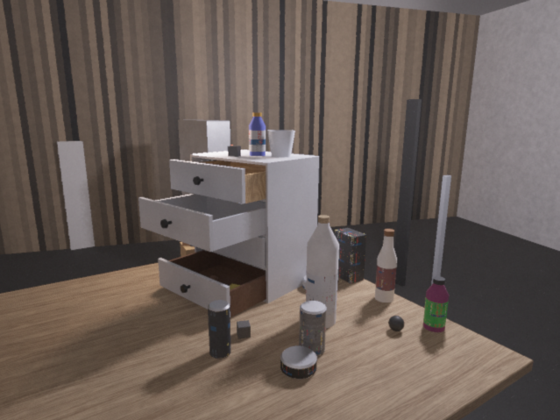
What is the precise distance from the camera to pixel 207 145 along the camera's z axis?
269.0cm

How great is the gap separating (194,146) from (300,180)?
182.4 cm

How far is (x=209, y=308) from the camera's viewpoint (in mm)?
917

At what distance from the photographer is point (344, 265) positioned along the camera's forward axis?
4.528 feet

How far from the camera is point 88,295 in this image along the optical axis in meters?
1.265

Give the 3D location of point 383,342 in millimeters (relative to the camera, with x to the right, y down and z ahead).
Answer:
(271, 347, 1014)

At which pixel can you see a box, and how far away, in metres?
(350, 254), 1.344 metres

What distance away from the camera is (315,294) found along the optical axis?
1.060m

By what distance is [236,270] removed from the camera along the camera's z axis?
1.450 metres

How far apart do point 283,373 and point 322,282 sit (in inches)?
10.32

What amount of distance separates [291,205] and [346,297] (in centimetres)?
35.2

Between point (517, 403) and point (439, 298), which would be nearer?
point (439, 298)

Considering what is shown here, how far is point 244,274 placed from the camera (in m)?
1.412

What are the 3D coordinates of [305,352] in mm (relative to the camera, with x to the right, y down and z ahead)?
(60, 335, 908)

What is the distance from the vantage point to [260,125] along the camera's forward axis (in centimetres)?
128.0

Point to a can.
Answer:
(298, 362)

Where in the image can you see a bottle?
(386, 269)

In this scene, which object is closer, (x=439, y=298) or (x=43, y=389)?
(x=43, y=389)

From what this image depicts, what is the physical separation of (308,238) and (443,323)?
1.615 feet

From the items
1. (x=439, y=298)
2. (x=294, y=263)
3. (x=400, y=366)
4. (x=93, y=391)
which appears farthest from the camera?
(x=294, y=263)
